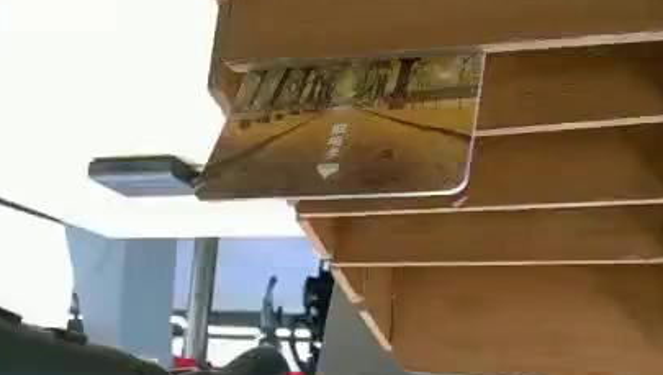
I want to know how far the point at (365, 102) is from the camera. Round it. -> 14 cm
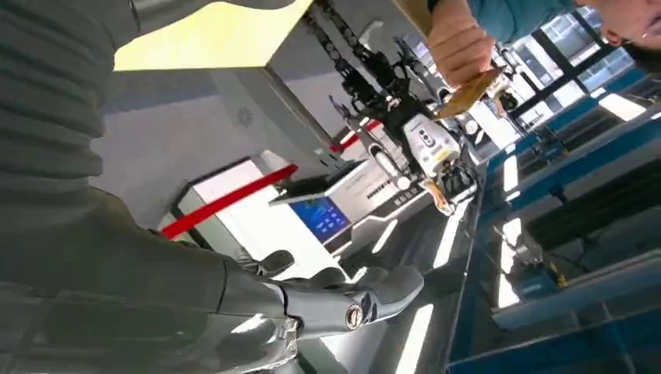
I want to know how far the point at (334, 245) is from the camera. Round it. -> 803 cm
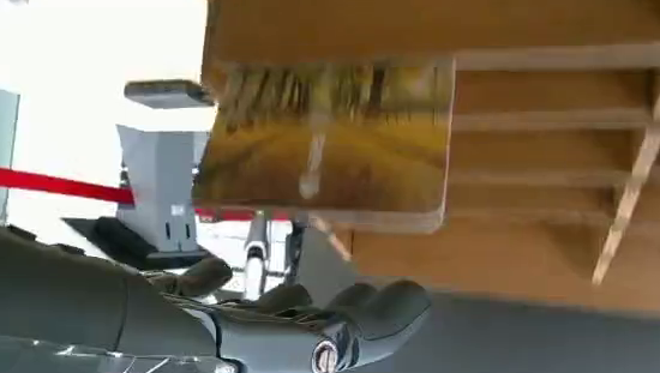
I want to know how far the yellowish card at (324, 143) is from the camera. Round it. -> 11 cm
